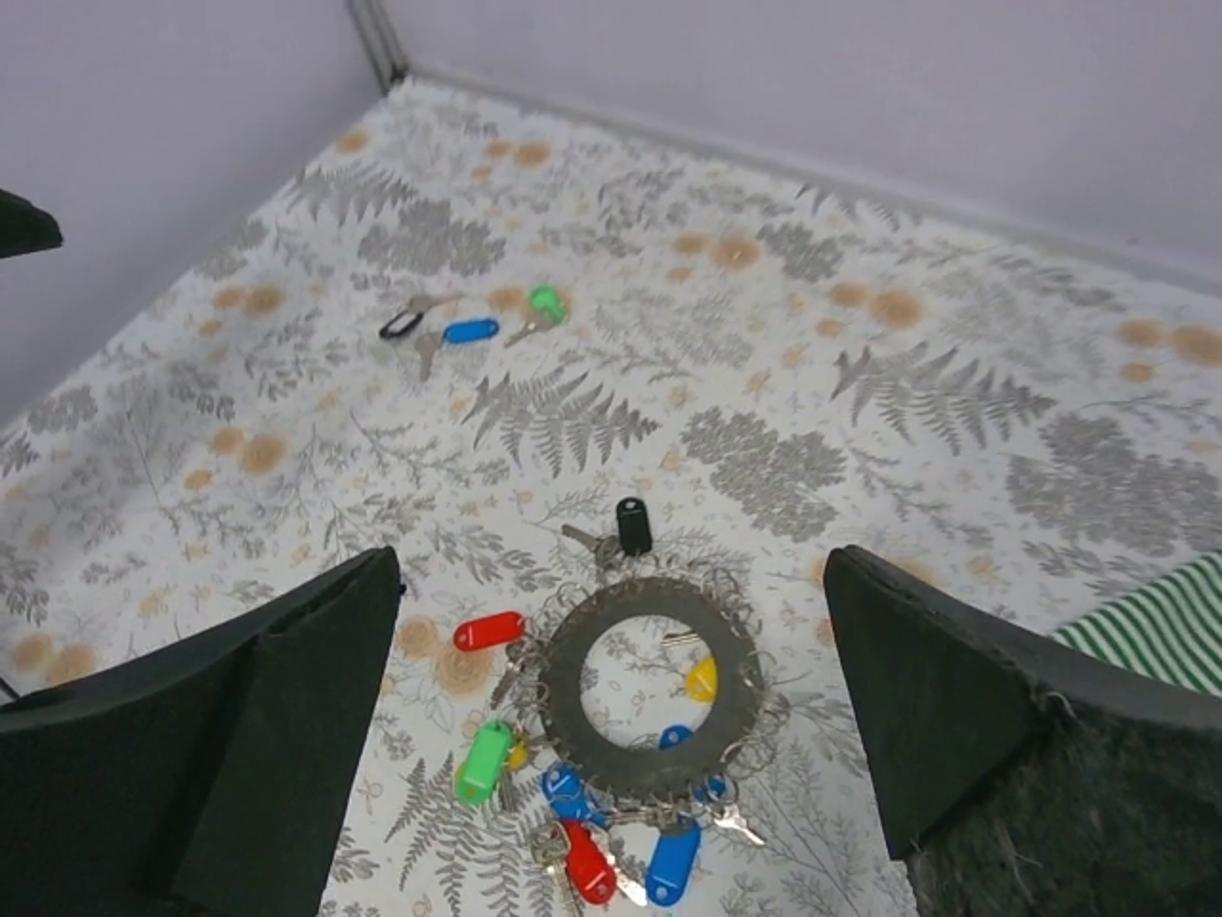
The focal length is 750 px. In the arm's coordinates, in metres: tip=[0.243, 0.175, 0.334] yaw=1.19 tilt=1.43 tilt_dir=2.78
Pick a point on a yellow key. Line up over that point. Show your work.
Yellow key: at (701, 679)
Where the gripper would land: (702, 797)
Error right in the image ≈ 0.004 m
Error up in the image ≈ 0.068 m
Image right, in the arm's axes = (cos(yaw), sin(yaw)) = (cos(1.19), sin(1.19)) = (0.372, 0.928)
Image up, in the arm's axes = (-sin(yaw), cos(yaw)) = (-0.928, 0.372)
Move = error right × image right + error up × image up = 0.004 × (0.372, 0.928) + 0.068 × (-0.928, 0.372) = (-0.062, 0.029) m
New position = tip + move = (0.243, 0.175) + (-0.062, 0.029) = (0.181, 0.204) m
Distance to move = √((-0.062)² + 0.029²) = 0.068 m
Lined up before the move (within 0.02 m)? 0.068 ≥ 0.02, so no
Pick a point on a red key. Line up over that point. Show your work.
Red key: at (499, 629)
Where the gripper would land: (702, 797)
Error right in the image ≈ -0.128 m
Error up in the image ≈ 0.106 m
Image right, in the arm's axes = (cos(yaw), sin(yaw)) = (cos(1.19), sin(1.19)) = (0.372, 0.928)
Image up, in the arm's axes = (-sin(yaw), cos(yaw)) = (-0.928, 0.372)
Move = error right × image right + error up × image up = -0.128 × (0.372, 0.928) + 0.106 × (-0.928, 0.372) = (-0.146, -0.079) m
New position = tip + move = (0.243, 0.175) + (-0.146, -0.079) = (0.097, 0.096) m
Distance to move = √((-0.146)² + (-0.079)²) = 0.166 m
Lined up before the move (within 0.02 m)? 0.166 ≥ 0.02, so no
